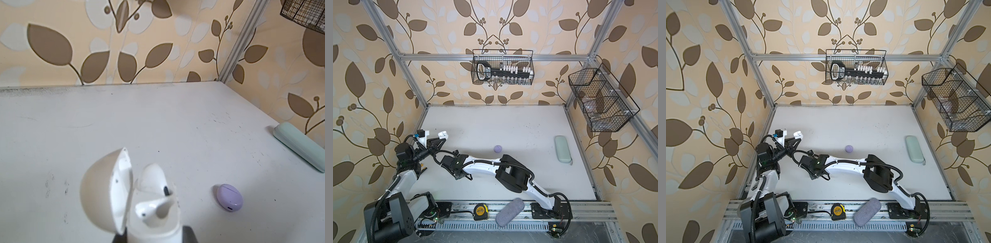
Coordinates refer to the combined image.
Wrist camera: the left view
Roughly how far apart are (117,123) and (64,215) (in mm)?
228

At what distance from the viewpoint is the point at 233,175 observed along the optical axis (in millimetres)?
474

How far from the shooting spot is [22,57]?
0.446 meters

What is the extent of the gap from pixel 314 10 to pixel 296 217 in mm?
625

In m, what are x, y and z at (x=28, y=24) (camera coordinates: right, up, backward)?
(-0.278, 0.187, -0.419)

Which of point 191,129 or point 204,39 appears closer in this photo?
point 191,129

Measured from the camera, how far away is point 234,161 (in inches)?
20.41

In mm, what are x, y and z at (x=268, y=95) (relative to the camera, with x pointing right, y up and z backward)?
(445, 103, -902)

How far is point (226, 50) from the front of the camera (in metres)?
0.932

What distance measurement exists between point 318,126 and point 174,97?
553 millimetres

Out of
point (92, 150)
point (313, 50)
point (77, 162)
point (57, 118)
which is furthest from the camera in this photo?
point (313, 50)

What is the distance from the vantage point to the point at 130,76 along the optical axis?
668 millimetres

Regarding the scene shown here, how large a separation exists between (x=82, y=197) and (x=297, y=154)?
73.6cm

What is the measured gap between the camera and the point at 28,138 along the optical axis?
354 millimetres

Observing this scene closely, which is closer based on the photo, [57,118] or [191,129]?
[57,118]

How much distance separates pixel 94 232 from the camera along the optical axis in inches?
10.88

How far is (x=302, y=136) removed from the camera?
664mm

